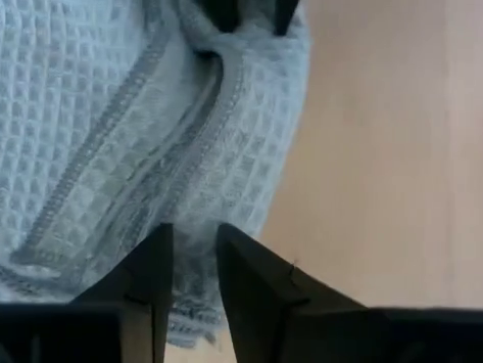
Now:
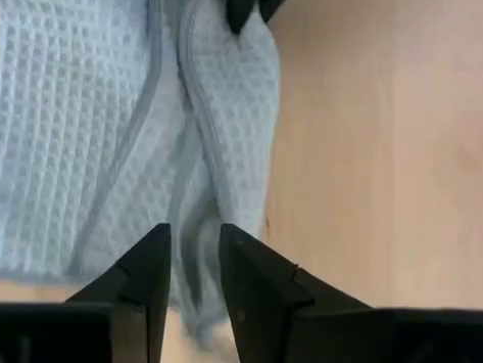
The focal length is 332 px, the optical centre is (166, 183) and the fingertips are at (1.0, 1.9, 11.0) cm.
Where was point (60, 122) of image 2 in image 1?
[36, 118]
